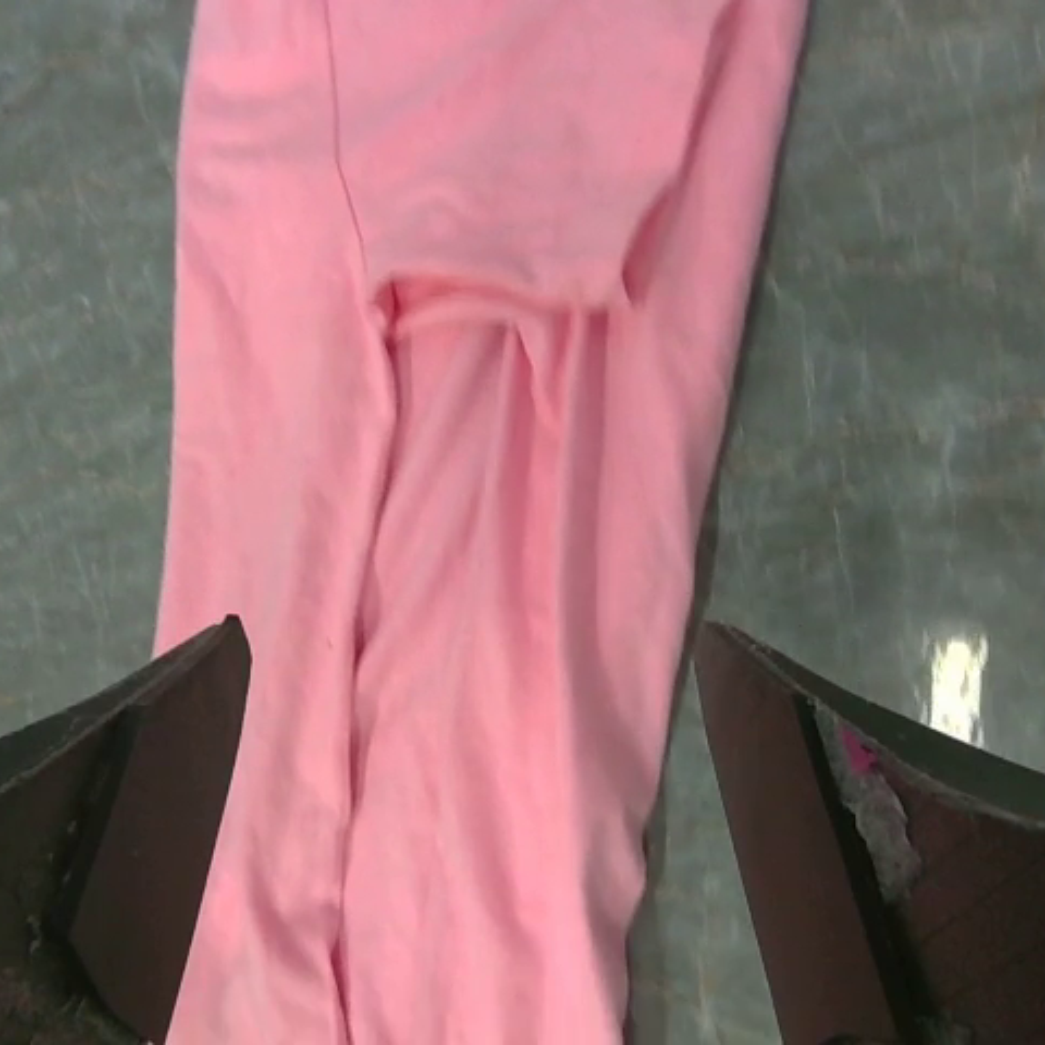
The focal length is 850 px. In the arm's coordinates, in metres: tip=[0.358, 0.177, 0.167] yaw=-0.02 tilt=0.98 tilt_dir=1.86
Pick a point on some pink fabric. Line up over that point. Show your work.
Pink fabric: at (469, 218)
Spot straight below the gripper: (649, 604)
Gap right in the picture ≈ -0.058 m
Gap up in the picture ≈ 0.132 m
Picture right, in the arm's axes = (cos(yaw), sin(yaw)) = (cos(-0.02), sin(-0.02)) = (1.000, -0.020)
Picture up, in the arm's axes = (-sin(yaw), cos(yaw)) = (0.020, 1.000)
Move = gap right * picture right + gap up * picture up = -0.058 * (1.000, -0.020) + 0.132 * (0.020, 1.000) = (-0.055, 0.133) m
Goal = tip + move = (0.358, 0.177) + (-0.055, 0.133) = (0.303, 0.310) m
Distance to move = sqrt((-0.055)^2 + 0.133^2) = 0.144 m
Lined up before moving (within 0.02 m)? 0.144 >= 0.02, so no
